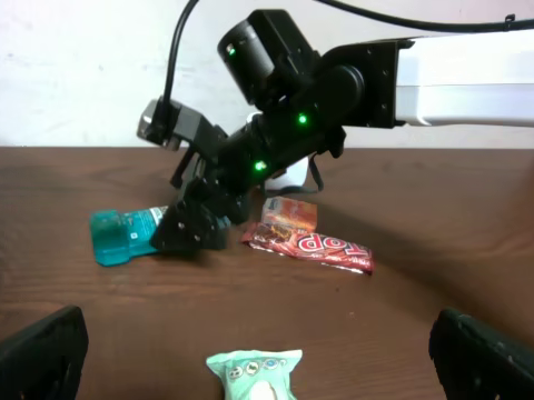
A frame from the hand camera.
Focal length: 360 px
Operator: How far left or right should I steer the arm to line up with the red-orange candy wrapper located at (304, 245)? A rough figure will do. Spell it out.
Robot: Six centimetres right
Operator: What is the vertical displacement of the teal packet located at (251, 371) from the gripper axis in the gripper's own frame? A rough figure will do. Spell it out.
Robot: Nineteen centimetres down
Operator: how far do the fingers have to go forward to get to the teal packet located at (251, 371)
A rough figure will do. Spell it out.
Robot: Fourteen centimetres
